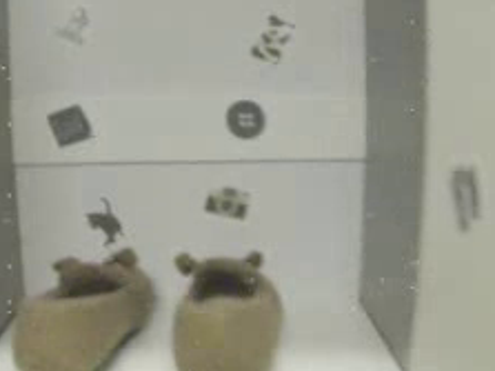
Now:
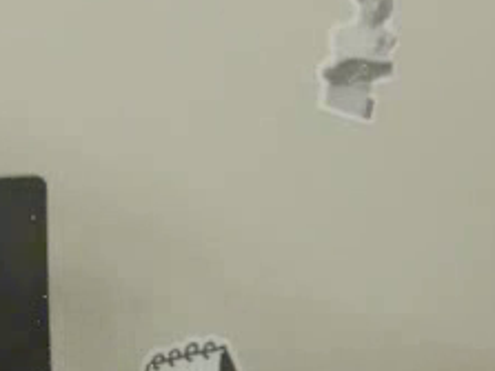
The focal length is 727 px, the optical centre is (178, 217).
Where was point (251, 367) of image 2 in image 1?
moved
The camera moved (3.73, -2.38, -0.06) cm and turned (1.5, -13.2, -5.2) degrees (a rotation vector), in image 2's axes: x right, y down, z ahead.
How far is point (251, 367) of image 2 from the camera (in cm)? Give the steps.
In image 1: it moved, so can't triangulate
Depth by eye ≈ 26.9 cm
